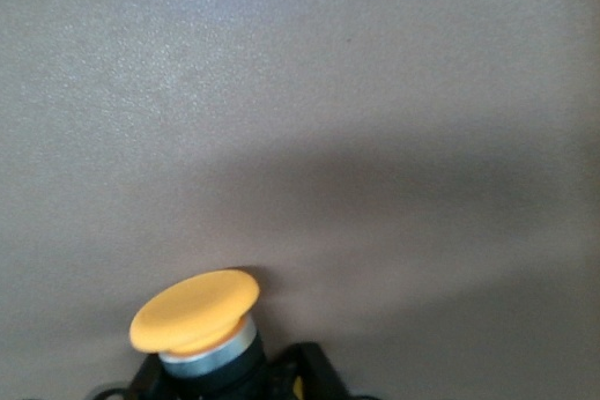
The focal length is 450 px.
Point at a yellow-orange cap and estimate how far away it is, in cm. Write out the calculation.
Location: (194, 315)
Opposite edges: (133, 346), (257, 284)
Size in pixels = √((257 - 133)² + (346 - 284)²) = 139 px
Real size ≈ 4.0 cm
Distance = focal length · real size / size in pixels = 450 · 4.0 / 139 = 12.9 cm
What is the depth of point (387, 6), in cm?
12.9
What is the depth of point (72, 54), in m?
0.14
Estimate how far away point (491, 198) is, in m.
0.14
